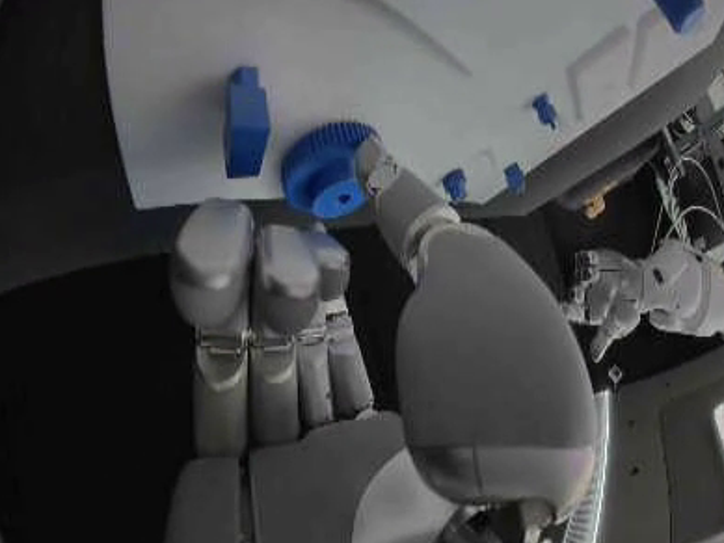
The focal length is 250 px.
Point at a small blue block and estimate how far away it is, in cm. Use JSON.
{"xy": [246, 121], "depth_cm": 6.3}
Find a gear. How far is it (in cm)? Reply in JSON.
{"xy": [330, 172], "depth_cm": 12.2}
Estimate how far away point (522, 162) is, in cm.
25.5
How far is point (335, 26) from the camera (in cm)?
7.0
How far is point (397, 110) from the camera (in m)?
0.121
